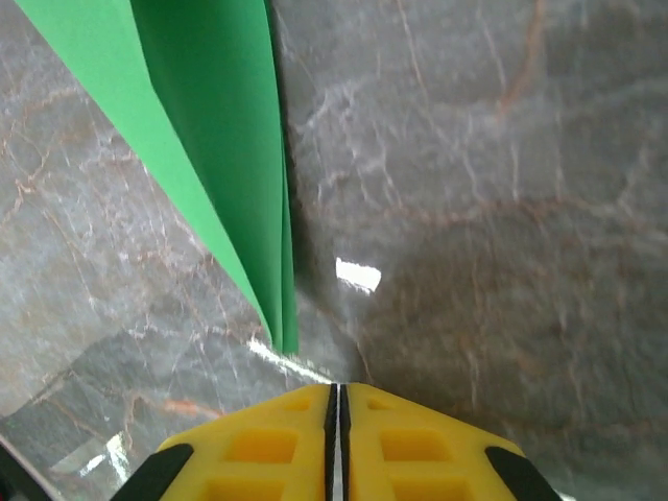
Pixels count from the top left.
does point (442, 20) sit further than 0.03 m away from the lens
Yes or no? yes
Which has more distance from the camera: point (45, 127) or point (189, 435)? Point (45, 127).
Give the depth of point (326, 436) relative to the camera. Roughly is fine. Looks like 0.07 m.
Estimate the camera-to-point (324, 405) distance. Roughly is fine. Roughly 0.08 m.
